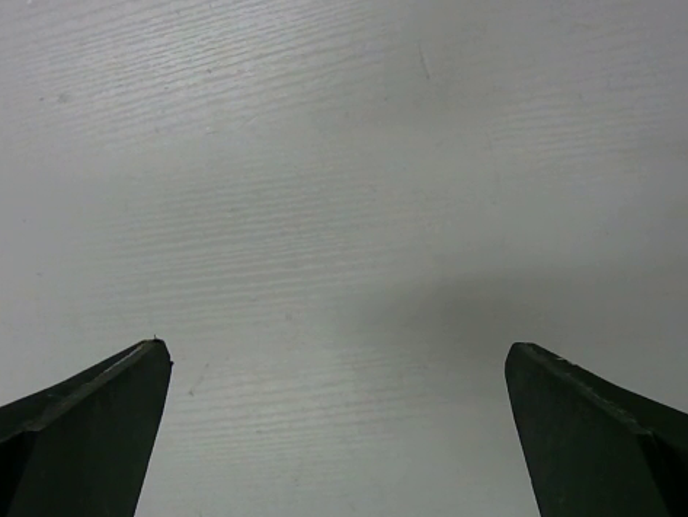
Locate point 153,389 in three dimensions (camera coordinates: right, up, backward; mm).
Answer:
(-46, -32, -137)

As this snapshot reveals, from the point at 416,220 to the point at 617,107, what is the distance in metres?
0.082

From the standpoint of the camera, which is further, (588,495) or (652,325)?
(652,325)

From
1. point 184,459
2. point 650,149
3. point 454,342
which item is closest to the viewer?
point 650,149

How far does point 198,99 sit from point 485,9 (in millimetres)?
114

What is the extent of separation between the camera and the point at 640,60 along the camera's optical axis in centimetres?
20.0

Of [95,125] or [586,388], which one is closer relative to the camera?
[586,388]

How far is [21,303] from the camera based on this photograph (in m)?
0.271

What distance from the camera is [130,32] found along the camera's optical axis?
9.05 inches

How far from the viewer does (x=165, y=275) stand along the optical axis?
0.253m

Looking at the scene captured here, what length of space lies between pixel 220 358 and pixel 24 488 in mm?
178

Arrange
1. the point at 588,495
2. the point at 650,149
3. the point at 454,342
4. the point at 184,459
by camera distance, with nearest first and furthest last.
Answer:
1. the point at 588,495
2. the point at 650,149
3. the point at 454,342
4. the point at 184,459

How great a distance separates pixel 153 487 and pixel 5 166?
16.9 cm

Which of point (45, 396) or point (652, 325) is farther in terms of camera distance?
point (652, 325)

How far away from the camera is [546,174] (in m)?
0.214

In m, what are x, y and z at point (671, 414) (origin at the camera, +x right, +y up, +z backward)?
(0.053, -0.025, -0.093)

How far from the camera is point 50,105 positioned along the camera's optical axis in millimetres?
244

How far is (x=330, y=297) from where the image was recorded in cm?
24.1

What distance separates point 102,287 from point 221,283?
0.059m

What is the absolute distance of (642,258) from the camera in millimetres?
215

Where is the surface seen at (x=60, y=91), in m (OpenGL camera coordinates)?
(-0.120, 0.071, -0.241)

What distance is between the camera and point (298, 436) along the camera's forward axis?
260mm

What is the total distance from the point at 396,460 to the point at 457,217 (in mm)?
112
